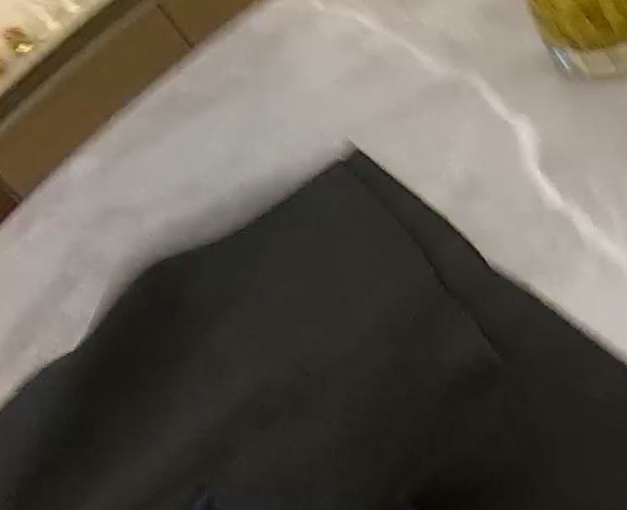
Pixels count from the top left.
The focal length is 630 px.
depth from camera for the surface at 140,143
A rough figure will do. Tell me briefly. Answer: The surface at 140,143 appears at a camera distance of 19 inches.
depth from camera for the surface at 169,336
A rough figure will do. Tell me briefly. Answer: The surface at 169,336 appears at a camera distance of 11 inches.
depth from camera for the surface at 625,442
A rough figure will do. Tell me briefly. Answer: The surface at 625,442 appears at a camera distance of 6 inches.
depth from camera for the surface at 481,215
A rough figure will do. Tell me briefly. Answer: The surface at 481,215 appears at a camera distance of 9 inches.
